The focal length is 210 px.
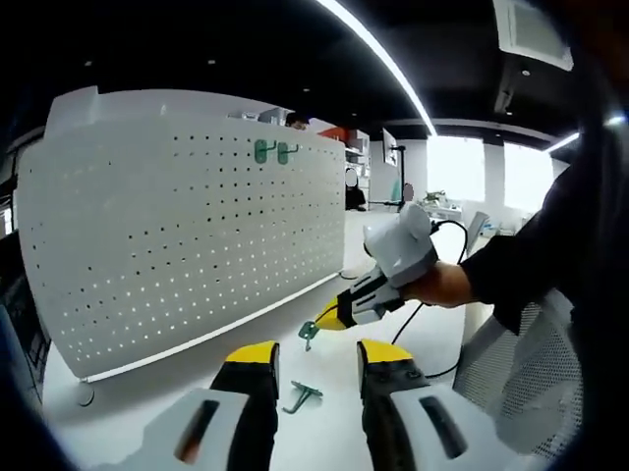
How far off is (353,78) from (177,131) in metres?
3.29

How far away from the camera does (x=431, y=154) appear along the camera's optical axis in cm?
434.4

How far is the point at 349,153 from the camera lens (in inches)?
164.93

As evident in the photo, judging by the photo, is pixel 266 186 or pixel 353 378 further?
pixel 266 186

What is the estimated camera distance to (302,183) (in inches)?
16.78

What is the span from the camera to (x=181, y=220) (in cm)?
25.6

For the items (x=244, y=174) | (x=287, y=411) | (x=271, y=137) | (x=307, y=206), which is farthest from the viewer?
(x=307, y=206)

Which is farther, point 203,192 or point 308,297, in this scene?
point 308,297

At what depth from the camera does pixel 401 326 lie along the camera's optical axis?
348mm

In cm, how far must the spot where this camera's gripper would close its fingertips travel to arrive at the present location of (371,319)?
12.9

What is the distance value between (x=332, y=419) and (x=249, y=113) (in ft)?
10.00

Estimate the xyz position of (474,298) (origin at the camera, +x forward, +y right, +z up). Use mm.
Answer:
(208, 208, -72)

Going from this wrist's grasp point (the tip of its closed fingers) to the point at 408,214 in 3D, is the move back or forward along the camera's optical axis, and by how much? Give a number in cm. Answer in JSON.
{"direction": "forward", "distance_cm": 6.2}

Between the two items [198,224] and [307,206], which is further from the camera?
[307,206]

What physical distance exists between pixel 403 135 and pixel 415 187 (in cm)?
150.0

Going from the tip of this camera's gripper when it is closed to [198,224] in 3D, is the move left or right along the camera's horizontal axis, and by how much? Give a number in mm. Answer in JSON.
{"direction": "left", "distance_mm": 176}

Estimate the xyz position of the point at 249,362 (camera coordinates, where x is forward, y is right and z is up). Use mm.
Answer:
(81, -31, -55)

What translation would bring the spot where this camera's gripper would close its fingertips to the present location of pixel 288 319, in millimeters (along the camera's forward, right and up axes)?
(264, -52, -97)

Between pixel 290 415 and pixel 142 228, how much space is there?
1.011 ft

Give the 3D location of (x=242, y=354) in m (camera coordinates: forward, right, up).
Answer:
(0.087, -0.036, -0.054)

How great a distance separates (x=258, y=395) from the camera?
0.194 feet

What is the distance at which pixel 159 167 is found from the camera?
0.697 feet

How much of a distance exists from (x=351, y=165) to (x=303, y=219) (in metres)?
4.19

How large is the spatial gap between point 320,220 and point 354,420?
1.366ft

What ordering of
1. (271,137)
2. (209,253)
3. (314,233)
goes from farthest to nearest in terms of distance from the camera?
1. (314,233)
2. (271,137)
3. (209,253)

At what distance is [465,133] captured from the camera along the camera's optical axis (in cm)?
358.8

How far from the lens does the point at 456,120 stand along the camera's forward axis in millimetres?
3284
